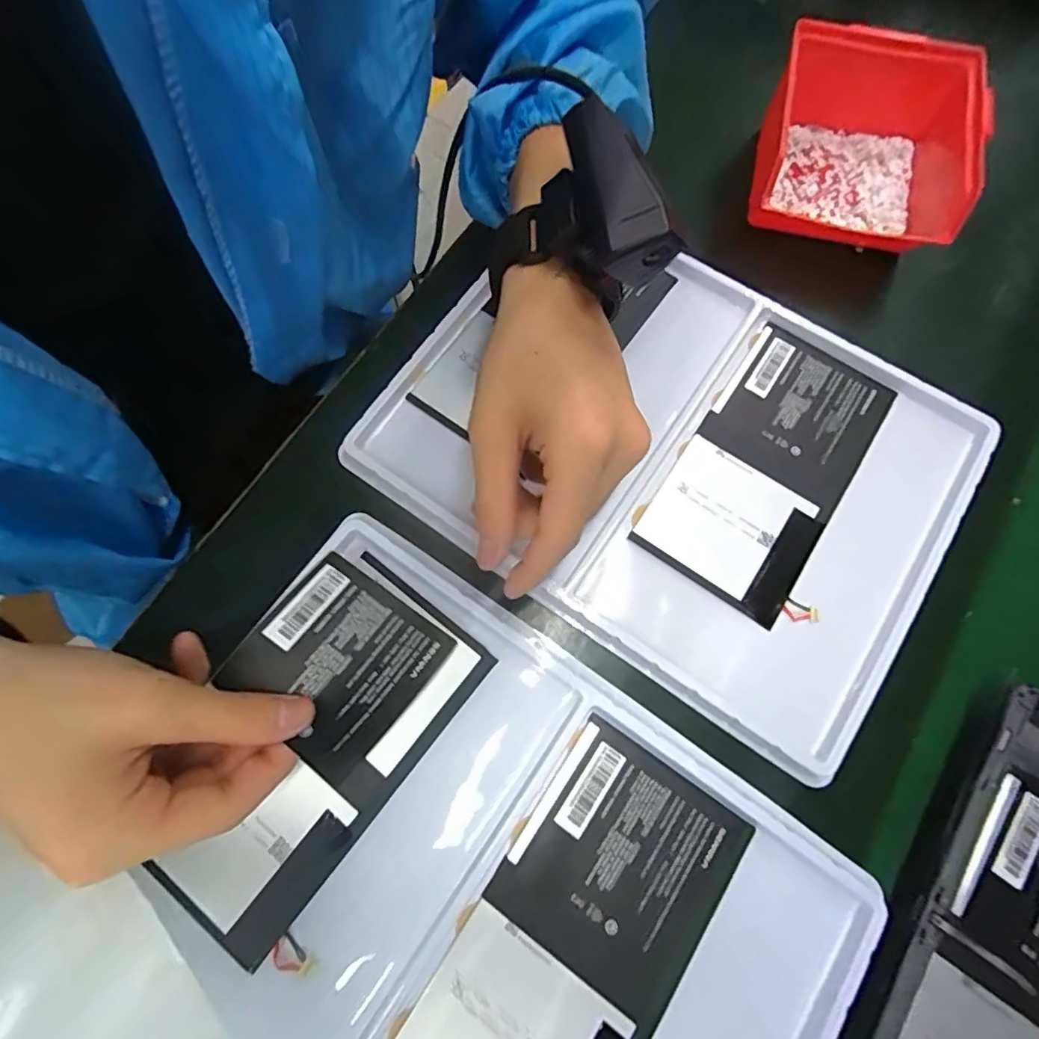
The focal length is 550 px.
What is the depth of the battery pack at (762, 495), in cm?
32.5
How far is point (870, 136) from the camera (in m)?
0.333
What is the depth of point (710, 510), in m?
0.322
